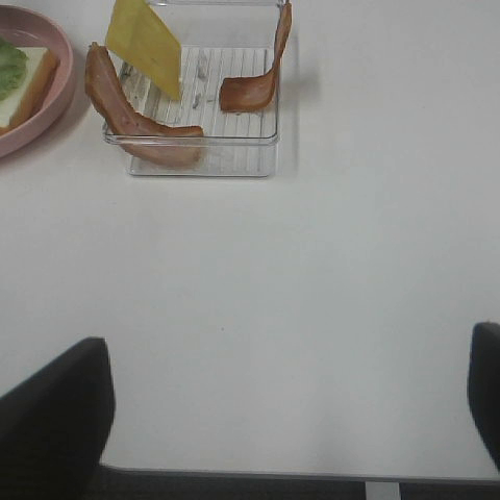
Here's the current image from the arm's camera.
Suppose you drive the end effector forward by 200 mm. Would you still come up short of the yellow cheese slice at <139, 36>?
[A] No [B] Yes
B

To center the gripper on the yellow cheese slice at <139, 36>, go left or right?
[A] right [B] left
B

